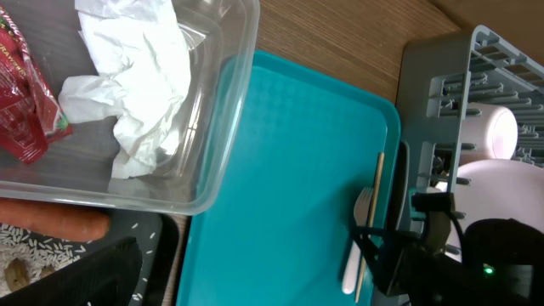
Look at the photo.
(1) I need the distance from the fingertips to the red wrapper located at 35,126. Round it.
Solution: 9 inches
